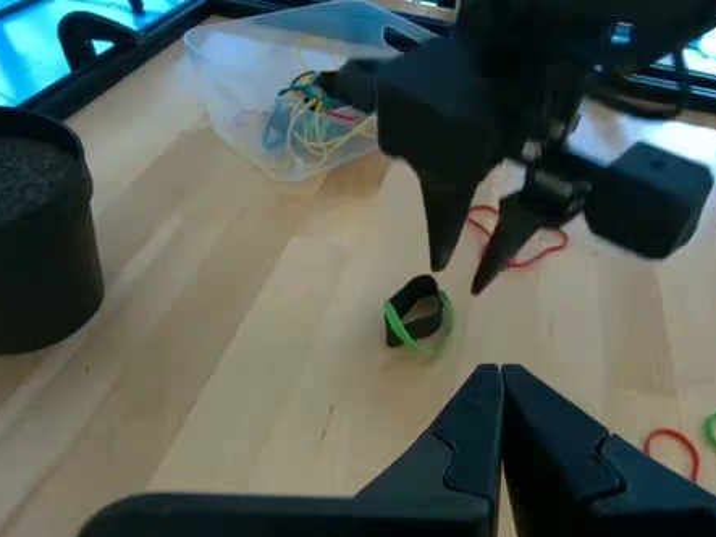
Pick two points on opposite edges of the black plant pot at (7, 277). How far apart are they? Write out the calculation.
Physical size ≈ 13.8 cm
Edges: (8, 109), (8, 353)
Size in the image = 353 - 109 = 244 px
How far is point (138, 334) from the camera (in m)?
0.316
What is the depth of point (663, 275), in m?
0.412
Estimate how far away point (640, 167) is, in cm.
22.0
